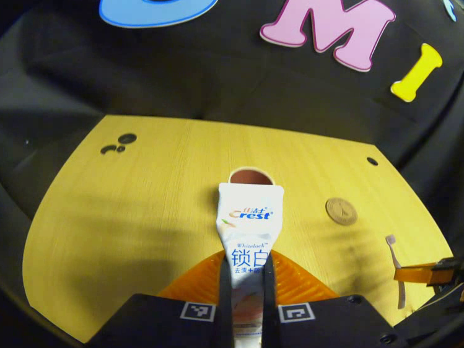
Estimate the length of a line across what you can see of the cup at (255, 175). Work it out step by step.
Real size: about 6.7 cm
Opposite edges: (229, 174), (270, 176)
Apparent size = sqrt((270 - 229)^2 + (176 - 174)^2) = 41 px
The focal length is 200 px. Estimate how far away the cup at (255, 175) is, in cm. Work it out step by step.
Depth = focal length * real size / apparent size = 200 * 6.7 / 41 = 32.7 cm
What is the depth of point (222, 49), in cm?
37.9
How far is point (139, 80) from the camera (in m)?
0.403
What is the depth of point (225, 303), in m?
0.076
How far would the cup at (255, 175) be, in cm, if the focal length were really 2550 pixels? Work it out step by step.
Depth = focal length * real size / apparent size = 2550 * 6.7 / 41 = 416.7 cm
